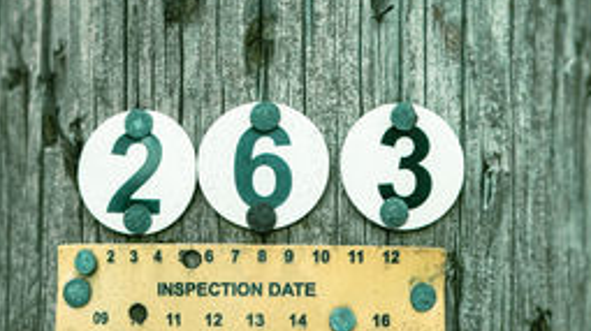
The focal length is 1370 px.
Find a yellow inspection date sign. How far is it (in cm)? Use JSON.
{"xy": [251, 295], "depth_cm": 51.1}
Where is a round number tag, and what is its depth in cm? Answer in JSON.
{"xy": [263, 165], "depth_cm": 51.5}
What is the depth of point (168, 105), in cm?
52.3
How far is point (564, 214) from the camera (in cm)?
53.6
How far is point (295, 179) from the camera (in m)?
0.515
